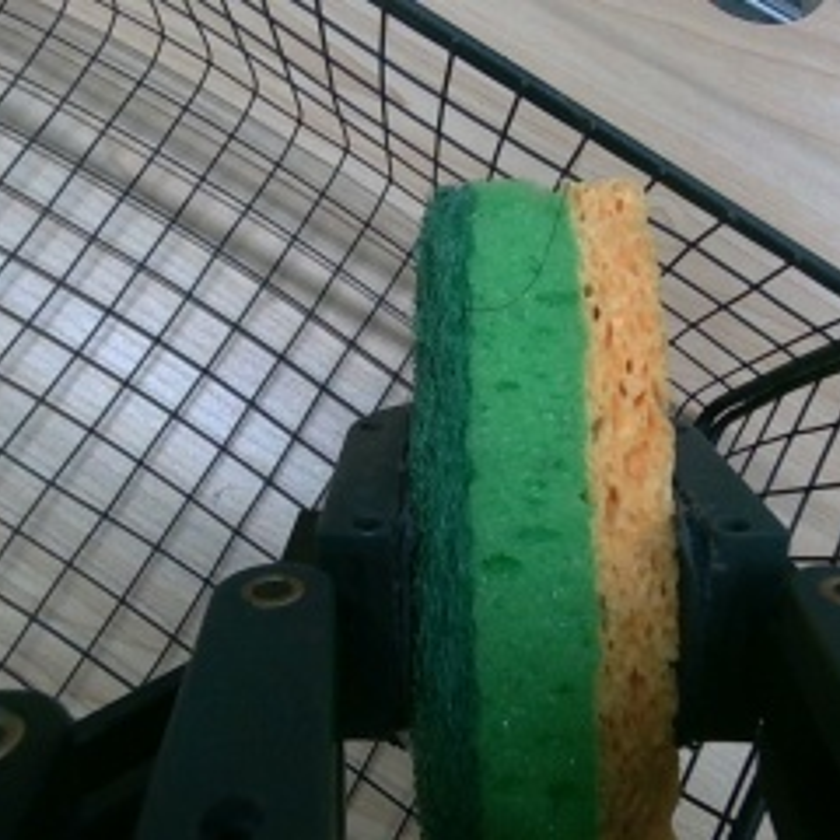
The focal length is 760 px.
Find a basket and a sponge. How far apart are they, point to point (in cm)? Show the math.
Basket: pixel (68, 204), depth ~ 18.1 cm
Sponge: pixel (540, 432), depth ~ 7.2 cm
Gap in the image plane ~ 11.3 cm
Depth gap = 18.1 - 7.2 = 10.9 cm
Total distance = sqrt(gap in the image plane**2 + depth gap**2) = sqrt(11.3**2 + 10.9**2) = 15.7 cm
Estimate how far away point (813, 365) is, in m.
0.142
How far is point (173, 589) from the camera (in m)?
0.165
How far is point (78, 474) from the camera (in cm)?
16.8
